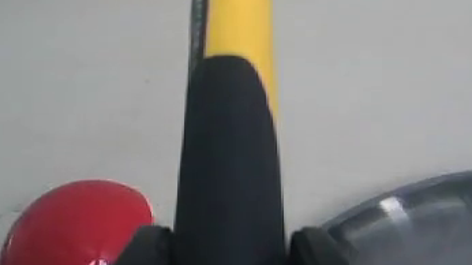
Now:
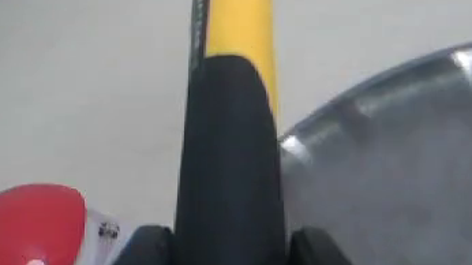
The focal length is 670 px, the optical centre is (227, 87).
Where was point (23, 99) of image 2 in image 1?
[63, 58]
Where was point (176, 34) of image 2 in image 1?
hidden
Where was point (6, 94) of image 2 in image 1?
[43, 47]
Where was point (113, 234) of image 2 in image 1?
hidden
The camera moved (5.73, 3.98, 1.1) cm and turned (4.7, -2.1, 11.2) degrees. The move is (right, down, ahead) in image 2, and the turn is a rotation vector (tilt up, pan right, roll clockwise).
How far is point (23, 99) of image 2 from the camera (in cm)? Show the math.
Same point in image 1: (63, 58)
Lens distortion: small
Corrected for the turn = (63, 58) rotated by (-4.7, 2.1, -11.2) degrees = (91, 142)
Shift in x = 91 - 23 = 68 px
Pixels from centre = 91 - 227 = -136 px
Depth = (focal length * move right - pixels from centre * move ahead) / shift = (670 * 5.73 - (-136) * 1.1) / 68 = (3839.1 - (-149.6)) / 68 = 3988.7 / 68 = 58.7 cm
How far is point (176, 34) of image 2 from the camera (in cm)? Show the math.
Same point in image 1: hidden, so can't triangulate
Estimated depth ≈ 45.1 cm
